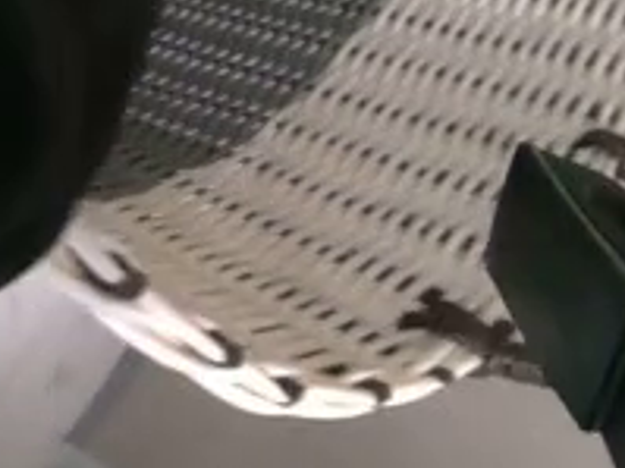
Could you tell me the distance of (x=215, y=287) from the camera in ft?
1.097

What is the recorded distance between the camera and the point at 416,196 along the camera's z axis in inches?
16.44

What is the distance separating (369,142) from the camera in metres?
0.446

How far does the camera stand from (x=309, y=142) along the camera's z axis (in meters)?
0.446

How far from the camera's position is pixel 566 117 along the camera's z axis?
17.87 inches

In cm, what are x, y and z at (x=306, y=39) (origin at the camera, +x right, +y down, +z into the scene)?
(-0.5, -9.4, 50.5)

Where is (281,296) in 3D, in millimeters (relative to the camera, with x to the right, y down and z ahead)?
(-12, 20, 343)

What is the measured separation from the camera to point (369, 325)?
337mm

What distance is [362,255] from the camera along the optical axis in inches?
14.97

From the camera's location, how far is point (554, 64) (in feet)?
1.578

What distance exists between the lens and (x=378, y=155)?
1.445ft
